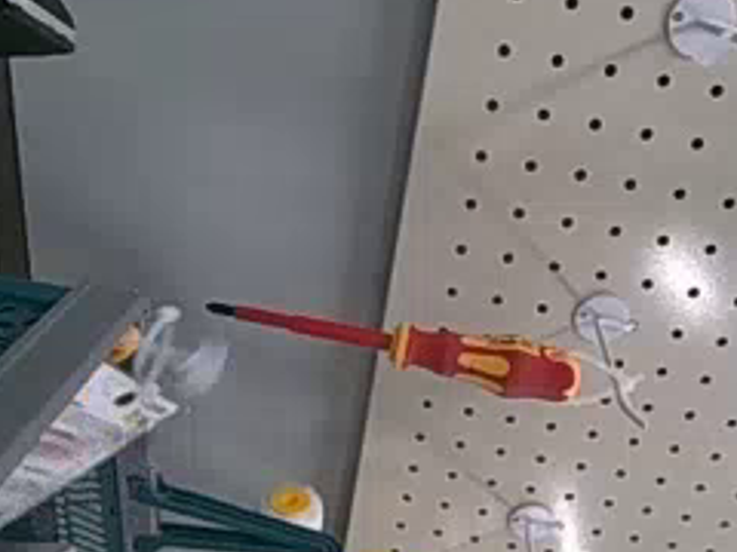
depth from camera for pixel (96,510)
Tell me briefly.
I'd estimate 15.2 inches.
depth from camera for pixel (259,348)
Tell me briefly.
I'd estimate 19.5 inches.
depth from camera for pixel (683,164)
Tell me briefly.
I'd estimate 14.6 inches.
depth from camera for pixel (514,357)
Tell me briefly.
I'd estimate 13.5 inches.
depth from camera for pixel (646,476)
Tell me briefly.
I'd estimate 18.0 inches.
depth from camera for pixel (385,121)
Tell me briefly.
I'd estimate 16.3 inches.
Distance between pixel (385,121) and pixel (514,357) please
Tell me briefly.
About 6.6 inches apart.
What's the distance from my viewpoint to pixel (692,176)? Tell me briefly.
That's 14.6 inches.
